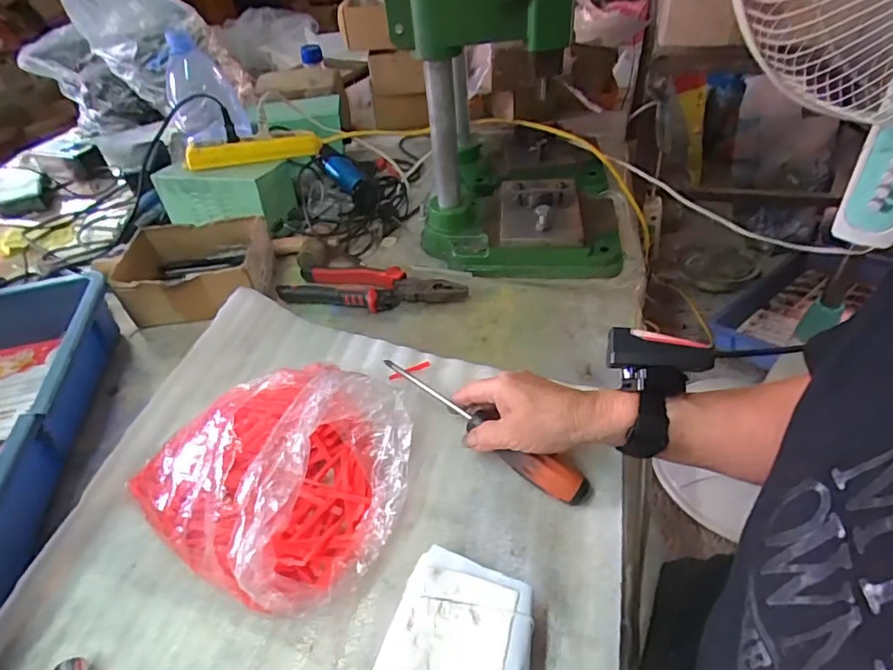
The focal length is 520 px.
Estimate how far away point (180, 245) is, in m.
0.615
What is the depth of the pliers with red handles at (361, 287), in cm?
62.3
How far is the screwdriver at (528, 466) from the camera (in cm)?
44.0
